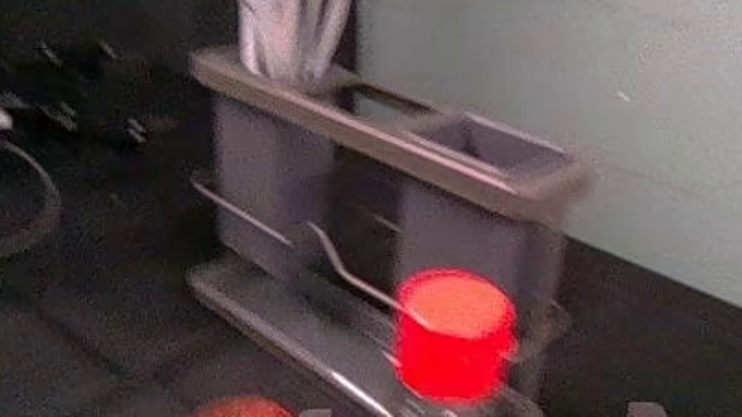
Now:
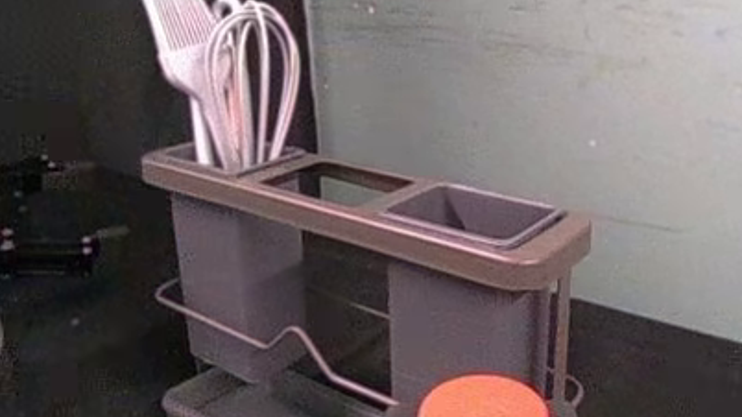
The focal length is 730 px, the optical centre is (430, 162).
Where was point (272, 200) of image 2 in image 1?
[308, 111]
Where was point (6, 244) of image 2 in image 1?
[69, 123]
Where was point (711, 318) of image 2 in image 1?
[712, 279]
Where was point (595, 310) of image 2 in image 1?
[596, 253]
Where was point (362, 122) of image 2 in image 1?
[403, 49]
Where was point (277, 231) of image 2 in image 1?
[310, 140]
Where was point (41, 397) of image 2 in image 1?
[85, 261]
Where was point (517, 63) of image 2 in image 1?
[561, 10]
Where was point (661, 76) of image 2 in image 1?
[700, 40]
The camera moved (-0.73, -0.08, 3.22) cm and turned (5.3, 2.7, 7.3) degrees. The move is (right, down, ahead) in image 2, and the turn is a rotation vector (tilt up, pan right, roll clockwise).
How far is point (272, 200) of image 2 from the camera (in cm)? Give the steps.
Match in image 1: (308, 111)
Lens distortion: small
Without the rotation = (308, 111) rotated by (-5.3, -2.7, -7.3) degrees = (271, 197)
Shift in y = 197 - 200 = -3 px, too small to triangulate
Depth ≈ 32.5 cm
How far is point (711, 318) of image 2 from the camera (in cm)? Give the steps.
Match in image 1: (712, 279)
Lens distortion: small
Without the rotation = (712, 279) rotated by (-5.3, -2.7, -7.3) degrees = (694, 312)
Shift in x = 694 - 711 = -17 px
Pixels from centre = 694 - 430 = 264 px
Depth = (focal length · move right - pixels from centre · move ahead) / shift = (730 · (-0.73) - 264 · 3.22) / (-17) = (-532.9 - 850.08) / (-17) = -1382.98 / (-17) = 81.4 cm
